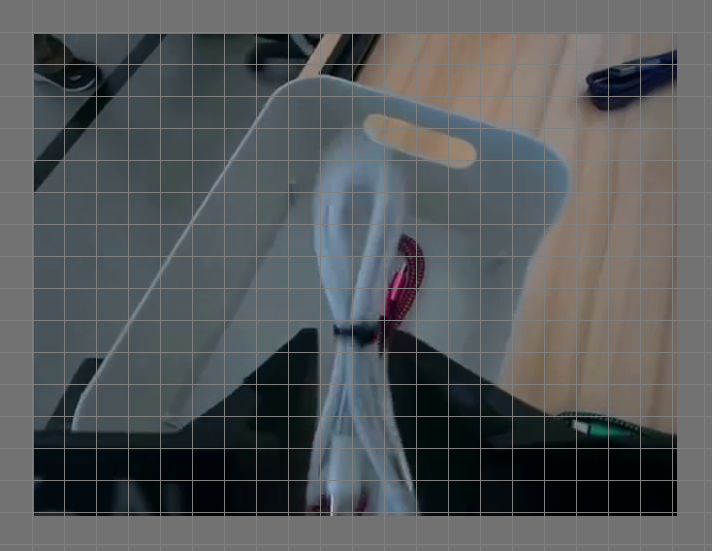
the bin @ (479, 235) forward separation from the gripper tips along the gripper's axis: 0.152 meters
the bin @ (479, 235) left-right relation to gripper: right
